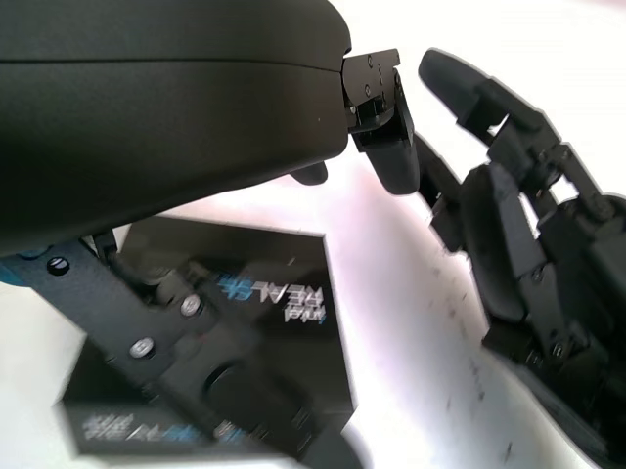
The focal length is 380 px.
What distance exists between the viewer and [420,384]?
0.23 metres

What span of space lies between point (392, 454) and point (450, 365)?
6.6cm

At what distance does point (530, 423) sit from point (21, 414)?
0.29 meters

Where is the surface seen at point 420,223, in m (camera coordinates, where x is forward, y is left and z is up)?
(0.295, -0.083, 0.006)

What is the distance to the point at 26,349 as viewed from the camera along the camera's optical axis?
0.653 ft

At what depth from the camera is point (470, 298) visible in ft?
0.89

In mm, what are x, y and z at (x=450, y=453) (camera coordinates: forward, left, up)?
(219, -79, -128)

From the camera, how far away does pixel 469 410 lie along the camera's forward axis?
233 millimetres

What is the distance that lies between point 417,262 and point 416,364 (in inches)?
2.86

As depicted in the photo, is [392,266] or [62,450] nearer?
[62,450]

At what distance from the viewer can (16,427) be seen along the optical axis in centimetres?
18.4

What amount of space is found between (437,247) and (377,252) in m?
0.05

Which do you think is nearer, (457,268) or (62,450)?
(62,450)

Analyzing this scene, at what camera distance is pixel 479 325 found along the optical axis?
0.26m

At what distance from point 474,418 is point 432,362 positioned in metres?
0.04

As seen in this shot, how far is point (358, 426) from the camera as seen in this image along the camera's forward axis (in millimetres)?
207

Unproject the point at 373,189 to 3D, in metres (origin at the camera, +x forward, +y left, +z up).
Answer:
(0.300, -0.048, 0.033)

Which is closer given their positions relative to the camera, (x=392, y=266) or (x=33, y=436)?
(x=33, y=436)

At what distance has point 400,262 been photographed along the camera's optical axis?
0.27 metres

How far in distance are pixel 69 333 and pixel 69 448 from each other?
57mm

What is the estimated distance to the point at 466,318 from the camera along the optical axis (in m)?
0.26
